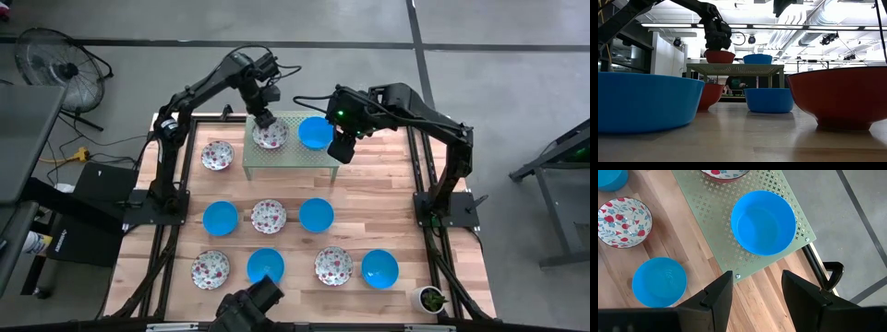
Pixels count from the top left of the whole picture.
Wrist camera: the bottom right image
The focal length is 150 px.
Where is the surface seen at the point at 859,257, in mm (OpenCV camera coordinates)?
(1208, 62, 1523)

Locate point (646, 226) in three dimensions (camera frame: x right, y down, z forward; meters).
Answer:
(-0.259, -0.064, 0.380)

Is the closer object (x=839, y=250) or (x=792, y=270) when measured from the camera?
(x=792, y=270)

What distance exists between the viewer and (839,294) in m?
1.437

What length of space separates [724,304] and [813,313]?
0.142 feet

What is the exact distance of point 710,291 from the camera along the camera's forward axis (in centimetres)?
7.1

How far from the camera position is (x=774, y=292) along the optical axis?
43.5 cm

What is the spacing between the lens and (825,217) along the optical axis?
1.499 m

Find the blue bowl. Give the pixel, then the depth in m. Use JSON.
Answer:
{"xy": [762, 223], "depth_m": 0.304}

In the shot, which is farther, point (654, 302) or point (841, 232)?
point (841, 232)

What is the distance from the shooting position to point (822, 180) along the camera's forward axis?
1546 millimetres

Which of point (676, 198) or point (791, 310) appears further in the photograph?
point (676, 198)

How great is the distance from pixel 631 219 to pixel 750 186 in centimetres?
32.0

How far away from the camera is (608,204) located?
1.097ft

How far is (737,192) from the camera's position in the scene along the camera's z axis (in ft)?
0.995

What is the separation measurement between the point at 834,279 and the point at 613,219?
24.29 inches

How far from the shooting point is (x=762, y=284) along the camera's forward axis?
432mm

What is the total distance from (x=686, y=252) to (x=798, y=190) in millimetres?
1429
